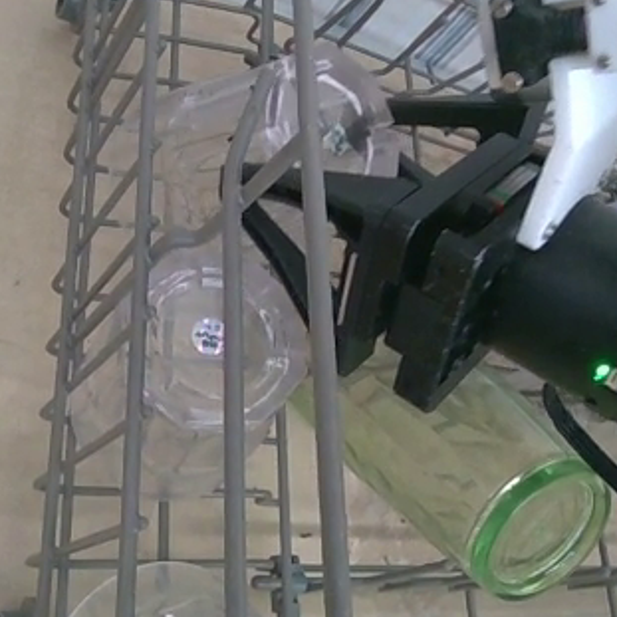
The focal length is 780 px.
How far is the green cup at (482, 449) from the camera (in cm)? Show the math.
True size ≈ 6.6 cm
Edge pixels: (412, 525), (526, 404)
Size in the image = sqrt((526 - 412)^2 + (525 - 404)^2) = 166 px
Distance = focal length * true size / size in the image = 780 * 6.6 / 166 = 31.0 cm
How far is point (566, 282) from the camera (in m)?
0.218
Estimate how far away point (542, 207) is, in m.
0.209
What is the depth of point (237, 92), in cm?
29.6
